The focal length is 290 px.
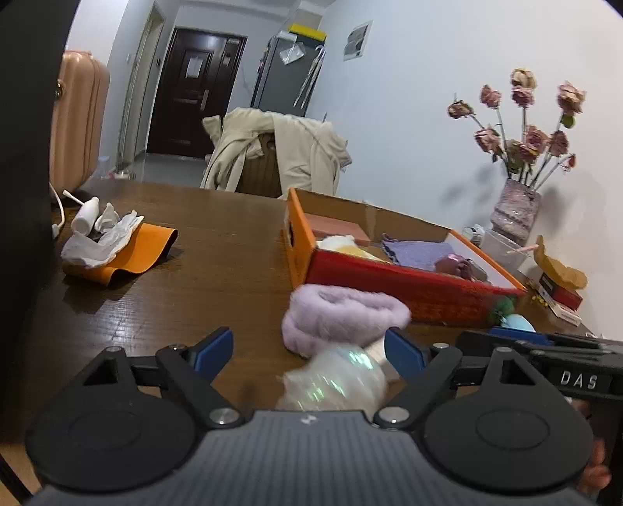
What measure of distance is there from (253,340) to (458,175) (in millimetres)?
1081

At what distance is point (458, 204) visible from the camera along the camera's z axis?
1.01 m

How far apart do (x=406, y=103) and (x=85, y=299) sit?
158.1cm

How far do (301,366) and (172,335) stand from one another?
4.19 inches

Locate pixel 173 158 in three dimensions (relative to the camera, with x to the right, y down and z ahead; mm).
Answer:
(-2087, -1556, 3924)

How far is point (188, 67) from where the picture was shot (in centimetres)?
338.5

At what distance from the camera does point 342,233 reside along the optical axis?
429 mm

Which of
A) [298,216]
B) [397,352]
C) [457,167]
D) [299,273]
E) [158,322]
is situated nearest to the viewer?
[397,352]

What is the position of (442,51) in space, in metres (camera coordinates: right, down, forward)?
(0.648, -1.016, 1.035)

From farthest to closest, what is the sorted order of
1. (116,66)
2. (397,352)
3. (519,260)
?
(116,66) → (519,260) → (397,352)

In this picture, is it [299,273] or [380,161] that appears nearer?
[299,273]

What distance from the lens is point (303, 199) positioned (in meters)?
0.46

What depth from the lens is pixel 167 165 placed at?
3.51 metres

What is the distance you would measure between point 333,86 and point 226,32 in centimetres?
262.6

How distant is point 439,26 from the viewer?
1023 mm

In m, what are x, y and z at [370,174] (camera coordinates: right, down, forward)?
(0.351, -0.492, 1.616)

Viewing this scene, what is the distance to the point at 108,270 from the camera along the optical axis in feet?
0.72

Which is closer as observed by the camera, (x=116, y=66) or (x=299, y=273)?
(x=299, y=273)

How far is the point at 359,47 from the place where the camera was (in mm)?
1784

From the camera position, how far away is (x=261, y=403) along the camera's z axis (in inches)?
7.05

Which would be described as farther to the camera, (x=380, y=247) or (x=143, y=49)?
(x=143, y=49)

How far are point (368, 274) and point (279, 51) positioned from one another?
2986 mm

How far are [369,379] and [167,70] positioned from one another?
15.772 ft
